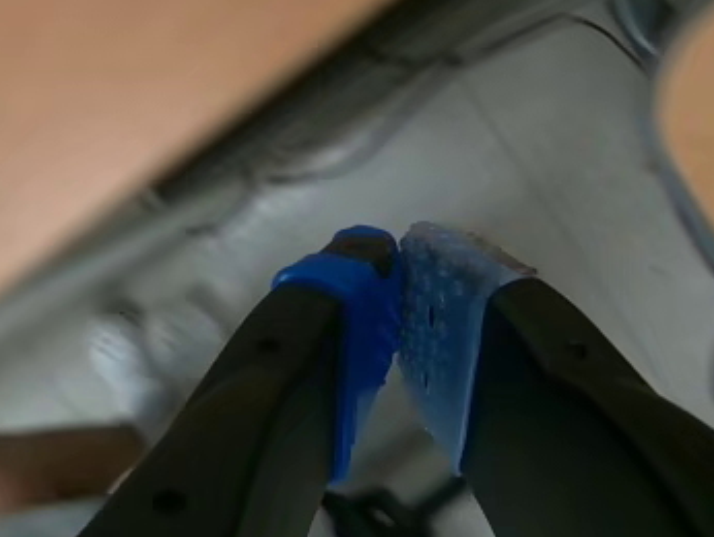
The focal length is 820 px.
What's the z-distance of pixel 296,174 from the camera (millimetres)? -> 1189 mm.
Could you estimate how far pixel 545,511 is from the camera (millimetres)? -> 90 mm.
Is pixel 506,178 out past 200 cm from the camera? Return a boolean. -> False
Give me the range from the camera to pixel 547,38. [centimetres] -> 104.8 cm.
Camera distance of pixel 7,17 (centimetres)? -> 42.0 cm.
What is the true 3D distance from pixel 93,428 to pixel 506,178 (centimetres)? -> 62.8 cm.
